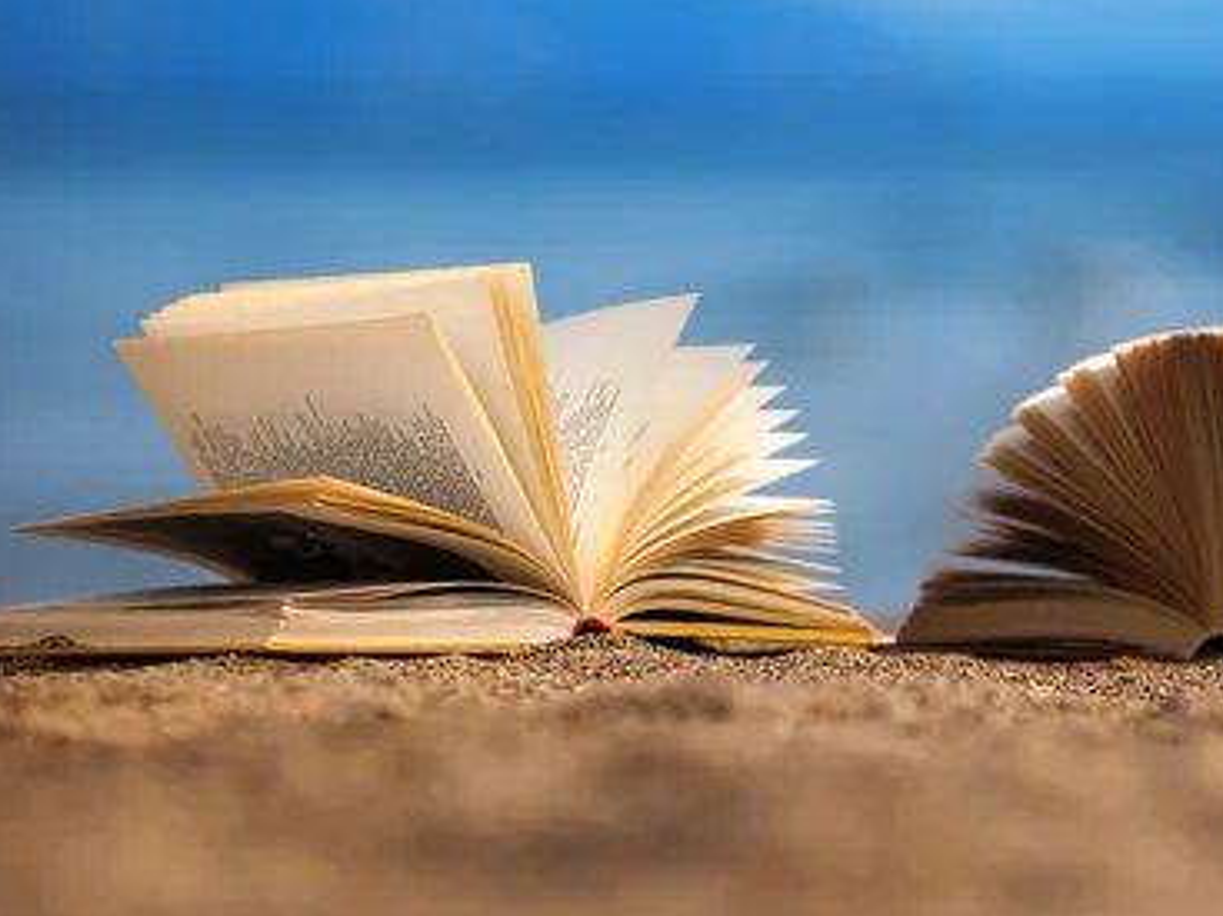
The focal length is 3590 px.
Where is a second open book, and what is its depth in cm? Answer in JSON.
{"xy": [451, 477], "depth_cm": 96.8}
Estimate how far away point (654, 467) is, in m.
1.007
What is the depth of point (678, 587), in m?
1.000
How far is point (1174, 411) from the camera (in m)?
1.027
